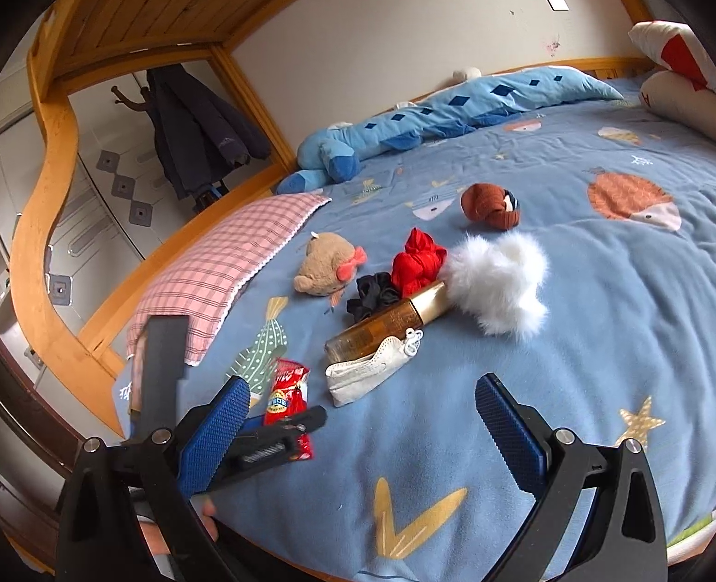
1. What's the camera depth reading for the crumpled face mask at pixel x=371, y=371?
About 214 mm from the camera.
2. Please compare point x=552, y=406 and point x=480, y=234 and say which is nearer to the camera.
Looks like point x=552, y=406.
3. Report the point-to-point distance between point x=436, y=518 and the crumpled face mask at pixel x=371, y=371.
Best guess: 121 mm.
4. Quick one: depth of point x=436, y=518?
The depth is 125 mm.
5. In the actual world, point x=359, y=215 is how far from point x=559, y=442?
Somewhere around 621 mm.
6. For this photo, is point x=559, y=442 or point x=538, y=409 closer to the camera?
Point x=559, y=442, I think.
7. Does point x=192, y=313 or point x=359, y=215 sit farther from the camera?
Point x=359, y=215 is the farther one.
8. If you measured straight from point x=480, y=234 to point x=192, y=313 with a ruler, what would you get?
Best guess: 482 mm.
